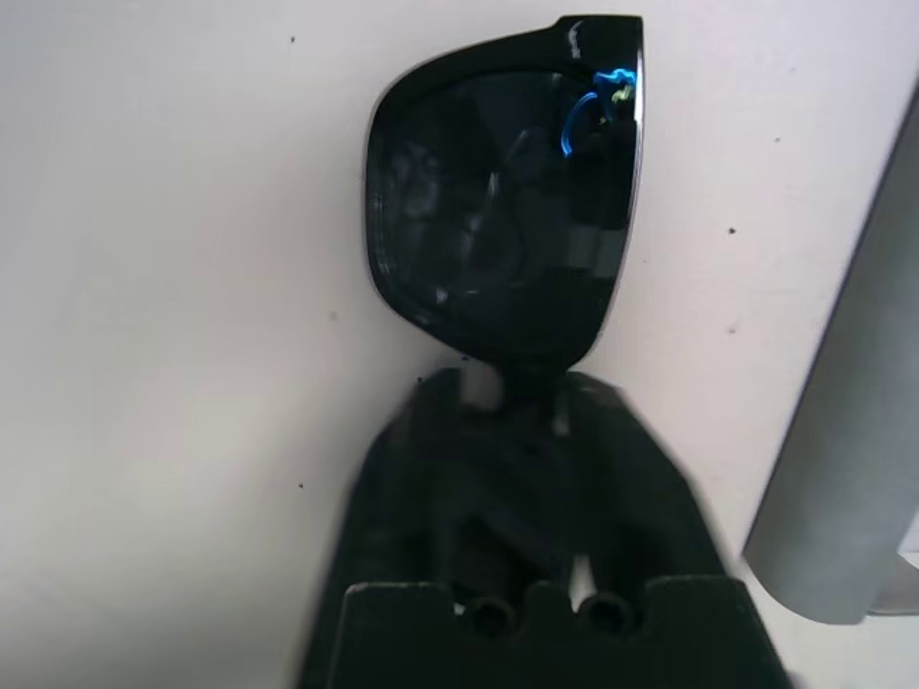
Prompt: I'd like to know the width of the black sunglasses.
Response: About 52 millimeters

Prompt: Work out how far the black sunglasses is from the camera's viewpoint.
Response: About 110 millimeters

